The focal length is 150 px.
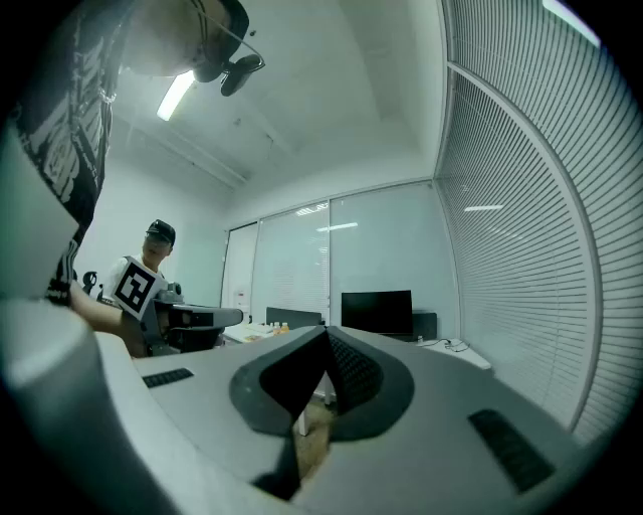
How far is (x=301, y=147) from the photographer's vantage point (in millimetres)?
2411

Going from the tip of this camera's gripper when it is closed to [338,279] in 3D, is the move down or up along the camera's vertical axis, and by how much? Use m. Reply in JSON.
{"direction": "down", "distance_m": 0.217}

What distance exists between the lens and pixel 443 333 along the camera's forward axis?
3.453ft

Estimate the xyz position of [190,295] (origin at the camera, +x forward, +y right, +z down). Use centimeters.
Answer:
(207.9, -232.6, 71.5)

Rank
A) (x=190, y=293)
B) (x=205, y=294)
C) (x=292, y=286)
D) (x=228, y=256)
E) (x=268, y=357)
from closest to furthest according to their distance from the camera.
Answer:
(x=268, y=357) < (x=292, y=286) < (x=190, y=293) < (x=205, y=294) < (x=228, y=256)

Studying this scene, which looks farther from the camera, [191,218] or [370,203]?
[191,218]

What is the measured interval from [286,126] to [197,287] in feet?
10.46

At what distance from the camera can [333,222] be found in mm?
1795

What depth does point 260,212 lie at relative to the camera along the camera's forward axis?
2.44 meters

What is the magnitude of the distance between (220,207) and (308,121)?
2424 millimetres

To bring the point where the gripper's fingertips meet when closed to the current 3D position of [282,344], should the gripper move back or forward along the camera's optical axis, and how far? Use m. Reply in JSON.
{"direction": "back", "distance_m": 0.027}

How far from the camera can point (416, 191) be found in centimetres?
143.2

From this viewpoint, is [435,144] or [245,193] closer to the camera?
[435,144]

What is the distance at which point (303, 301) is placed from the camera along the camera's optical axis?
1.71 metres

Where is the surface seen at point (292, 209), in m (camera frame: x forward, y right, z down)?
(2.115, -0.456, -0.640)

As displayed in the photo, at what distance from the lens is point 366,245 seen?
155.5cm

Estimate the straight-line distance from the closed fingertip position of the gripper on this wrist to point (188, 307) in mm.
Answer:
190

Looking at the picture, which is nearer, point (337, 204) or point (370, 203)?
point (370, 203)

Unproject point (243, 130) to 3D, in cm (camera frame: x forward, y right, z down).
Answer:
(198.1, -138.0, -211.5)

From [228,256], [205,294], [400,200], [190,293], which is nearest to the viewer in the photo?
[400,200]

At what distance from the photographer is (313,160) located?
2183mm

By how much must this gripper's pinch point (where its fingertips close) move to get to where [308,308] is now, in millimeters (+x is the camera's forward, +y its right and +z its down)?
(1553, -169, 563)

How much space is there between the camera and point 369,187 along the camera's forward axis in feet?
5.43

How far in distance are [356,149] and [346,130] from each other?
0.57 m

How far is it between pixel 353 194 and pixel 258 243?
62.64 inches

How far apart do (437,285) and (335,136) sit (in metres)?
2.56

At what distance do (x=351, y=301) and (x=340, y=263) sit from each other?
1.500ft
